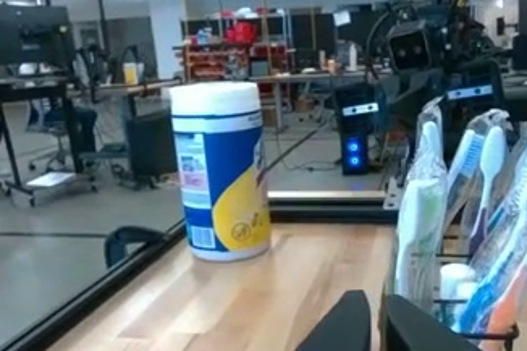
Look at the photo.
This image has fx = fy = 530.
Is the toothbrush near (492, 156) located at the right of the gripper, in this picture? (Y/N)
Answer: Y
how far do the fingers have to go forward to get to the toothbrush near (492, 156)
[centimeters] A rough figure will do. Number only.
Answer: 24
